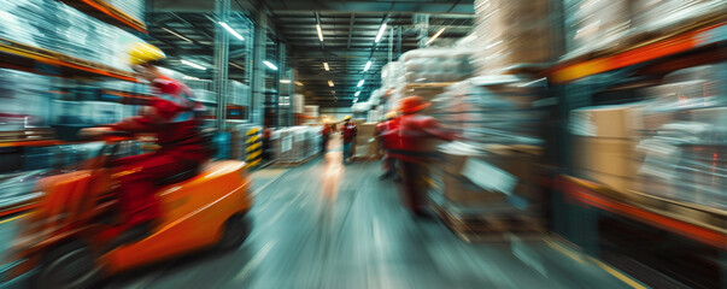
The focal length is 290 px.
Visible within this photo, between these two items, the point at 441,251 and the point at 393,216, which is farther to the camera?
the point at 393,216

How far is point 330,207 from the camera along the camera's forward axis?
425 cm

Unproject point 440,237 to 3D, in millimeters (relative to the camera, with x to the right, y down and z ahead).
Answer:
(812, 983, 3035)

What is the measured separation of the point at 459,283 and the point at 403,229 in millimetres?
1211

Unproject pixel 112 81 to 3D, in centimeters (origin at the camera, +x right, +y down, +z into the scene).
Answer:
(-419, -106, 482)

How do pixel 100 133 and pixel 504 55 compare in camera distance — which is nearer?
pixel 100 133

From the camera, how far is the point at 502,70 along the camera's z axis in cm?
292

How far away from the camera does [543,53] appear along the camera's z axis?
9.32 ft

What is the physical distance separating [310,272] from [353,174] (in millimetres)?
5211

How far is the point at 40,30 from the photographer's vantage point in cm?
351

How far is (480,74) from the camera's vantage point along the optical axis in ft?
11.5

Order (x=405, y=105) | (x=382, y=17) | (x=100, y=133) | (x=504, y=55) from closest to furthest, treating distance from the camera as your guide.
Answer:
(x=100, y=133) < (x=504, y=55) < (x=405, y=105) < (x=382, y=17)

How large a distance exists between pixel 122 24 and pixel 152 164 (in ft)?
13.1

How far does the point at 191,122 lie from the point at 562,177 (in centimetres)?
342

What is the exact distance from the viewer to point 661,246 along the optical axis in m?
2.62

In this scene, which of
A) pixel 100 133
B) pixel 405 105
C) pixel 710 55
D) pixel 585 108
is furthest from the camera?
pixel 405 105

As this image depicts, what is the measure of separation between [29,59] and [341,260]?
14.2 feet

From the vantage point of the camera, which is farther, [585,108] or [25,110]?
[25,110]

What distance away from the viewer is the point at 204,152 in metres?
2.51

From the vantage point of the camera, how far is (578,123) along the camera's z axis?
8.24 feet

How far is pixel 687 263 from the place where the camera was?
2.42 meters

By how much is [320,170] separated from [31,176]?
212 inches

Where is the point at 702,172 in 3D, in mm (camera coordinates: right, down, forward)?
(1831, 153, 1559)
